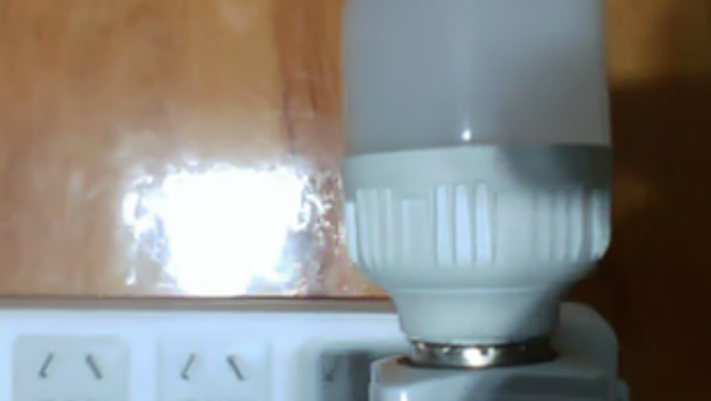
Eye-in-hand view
(1) Does the surface at [125, 100] fall at a range of less than 510 millimeters from the camera?
Solution: Yes
(2) depth of the surface at [196, 77]
Use a full sentence.
Solution: The range from the camera to the surface at [196, 77] is 328 millimeters.
(3) What distance is the surface at [192, 176] from the camera at? Use a full sentence.
Solution: The z-distance from the camera to the surface at [192, 176] is 328 millimeters.
(4) Straight-line distance, the surface at [171, 100] to the surface at [196, 77]? Use a full sentence.
Solution: The actual distance between the surface at [171, 100] and the surface at [196, 77] is close to 11 millimeters.
(5) Tell me the distance between the camera and the surface at [698, 199]. Use a full sentence.
Solution: The z-distance from the camera to the surface at [698, 199] is 327 millimeters.
(6) What's the z-distance of the surface at [171, 100] from the camera? Use a full sentence.
Solution: Along the camera's viewing axis, the surface at [171, 100] is 328 millimeters out.
